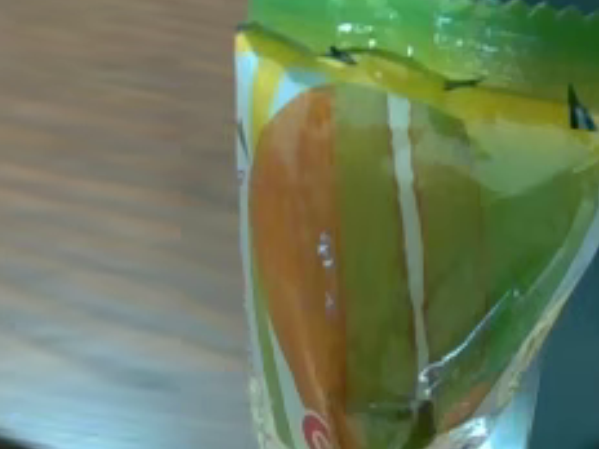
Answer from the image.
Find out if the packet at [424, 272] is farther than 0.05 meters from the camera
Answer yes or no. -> Yes.
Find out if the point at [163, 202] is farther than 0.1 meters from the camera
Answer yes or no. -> Yes.
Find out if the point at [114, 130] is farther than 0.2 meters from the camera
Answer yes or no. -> Yes.
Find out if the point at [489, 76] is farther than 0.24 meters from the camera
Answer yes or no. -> No.
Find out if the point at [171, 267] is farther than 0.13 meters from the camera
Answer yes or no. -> Yes.
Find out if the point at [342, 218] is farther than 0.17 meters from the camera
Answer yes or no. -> No.
